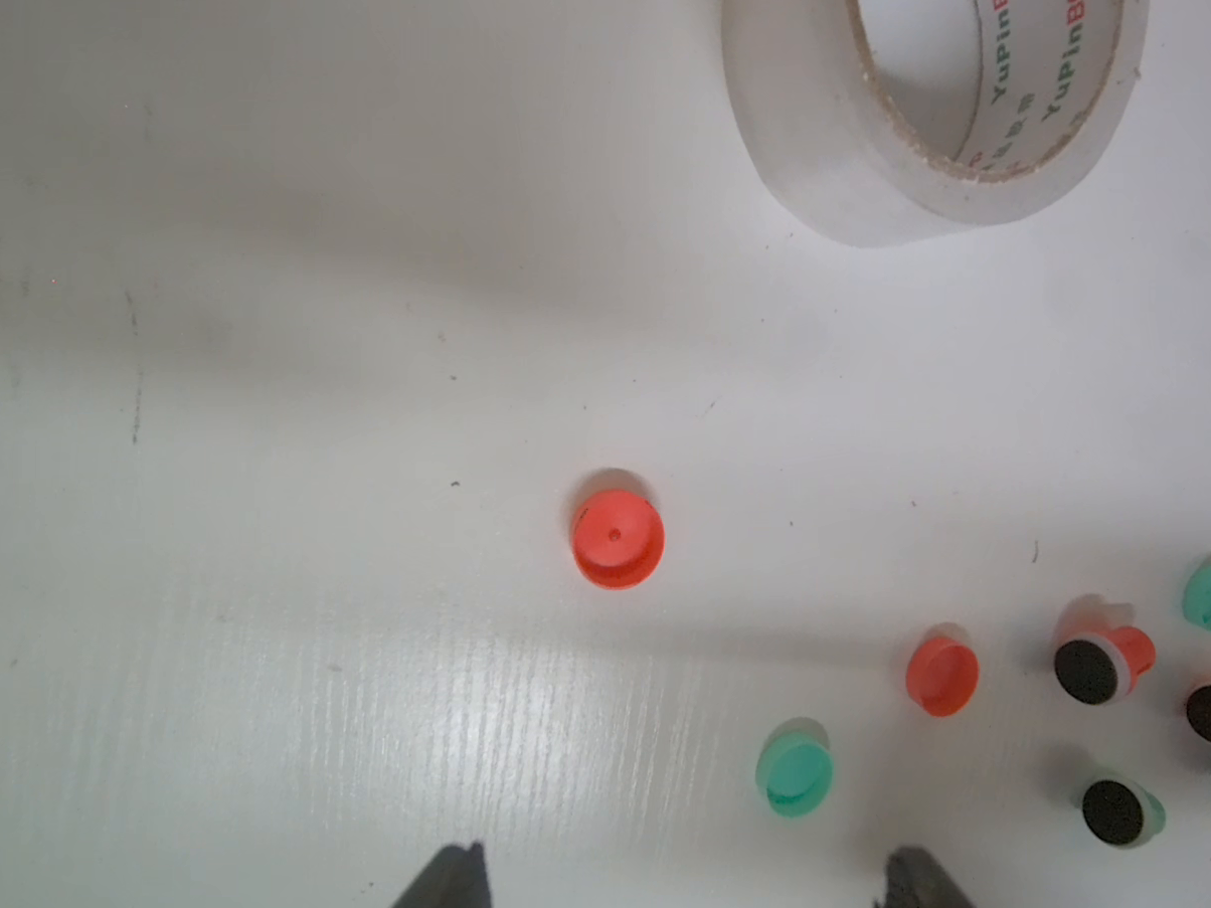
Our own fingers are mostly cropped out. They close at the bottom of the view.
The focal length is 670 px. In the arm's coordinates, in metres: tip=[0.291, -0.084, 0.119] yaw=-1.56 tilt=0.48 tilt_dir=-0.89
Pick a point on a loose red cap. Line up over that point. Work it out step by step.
Loose red cap: pixel (617, 539)
Where the gripper would land: (547, 625)
Gap right in the image ≈ 0.019 m
Gap up in the image ≈ 0.022 m
Image right, in the arm's axes = (cos(yaw), sin(yaw)) = (cos(-1.56), sin(-1.56)) = (0.011, -1.000)
Image up, in the arm's axes = (-sin(yaw), cos(yaw)) = (1.000, 0.011)
Move = gap right × image right + gap up × image up = 0.019 × (0.011, -1.000) + 0.022 × (1.000, 0.011) = (0.022, -0.019) m
Goal = tip + move = (0.291, -0.084) + (0.022, -0.019) = (0.313, -0.103) m
Length of the move = √(0.022² + (-0.019)²) = 0.029 m
Lined up already (within 0.02 m)? 0.029 ≥ 0.02, so no
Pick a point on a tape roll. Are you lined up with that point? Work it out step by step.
Tape roll: pixel (936, 66)
Where the gripper would land: (547, 625)
Gap right in the image ≈ 0.120 m
Gap up in the image ≈ 0.150 m
Image right, in the arm's axes = (cos(yaw), sin(yaw)) = (cos(-1.56), sin(-1.56)) = (0.011, -1.000)
Image up, in the arm's axes = (-sin(yaw), cos(yaw)) = (1.000, 0.011)
Move = gap right × image right + gap up × image up = 0.120 × (0.011, -1.000) + 0.150 × (1.000, 0.011) = (0.151, -0.118) m
Goal = tip + move = (0.291, -0.084) + (0.151, -0.118) = (0.442, -0.202) m
Length of the move = √(0.151² + (-0.118)²) = 0.192 m
Lined up (within 0.02 m)? 0.192 ≥ 0.02, so no
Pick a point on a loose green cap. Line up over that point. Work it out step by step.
Loose green cap: pixel (796, 767)
Where the gripper would land: (547, 625)
Gap right in the image ≈ 0.081 m
Gap up in the image ≈ -0.059 m
Image right, in the arm's axes = (cos(yaw), sin(yaw)) = (cos(-1.56), sin(-1.56)) = (0.011, -1.000)
Image up, in the arm's axes = (-sin(yaw), cos(yaw)) = (1.000, 0.011)
Move = gap right × image right + gap up × image up = 0.081 × (0.011, -1.000) + (-0.059) × (1.000, 0.011) = (-0.058, -0.082) m
Goal = tip + move = (0.291, -0.084) + (-0.058, -0.082) = (0.233, -0.166) m
Length of the move = √((-0.058)² + (-0.082)²) = 0.100 m
Lined up already (within 0.02 m)? 0.100 ≥ 0.02, so no
